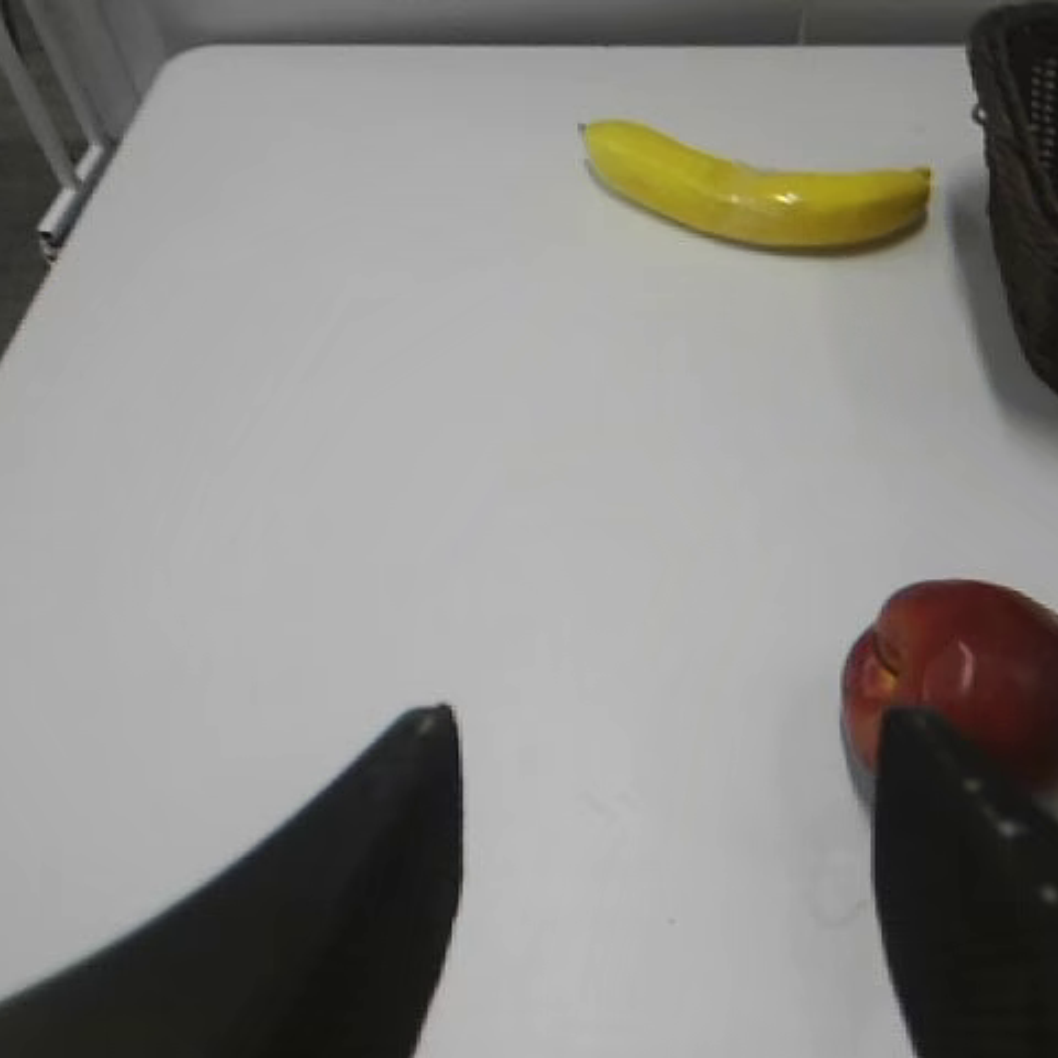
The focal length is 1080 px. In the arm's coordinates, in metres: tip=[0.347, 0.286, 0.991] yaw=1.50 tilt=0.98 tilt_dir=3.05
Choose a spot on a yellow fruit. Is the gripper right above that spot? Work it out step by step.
Yellow fruit: pixel (763, 208)
Going straight down, the gripper lands: below the picture
Gap right in the picture: about 0.058 m
Gap up in the picture: about 0.377 m
Picture right, in the arm's axes = (cos(yaw), sin(yaw)) = (cos(1.50), sin(1.50)) = (0.071, 0.997)
Picture up, in the arm's axes = (-sin(yaw), cos(yaw)) = (-0.997, 0.071)
Move = gap right * picture right + gap up * picture up = 0.058 * (0.071, 0.997) + 0.377 * (-0.997, 0.071) = (-0.372, 0.085) m
New position = tip + move = (0.347, 0.286) + (-0.372, 0.085) = (-0.025, 0.371) m
Distance to move = sqrt((-0.372)^2 + 0.085^2) = 0.382 m
Lined up (within 0.02 m)? 0.382 >= 0.02, so no
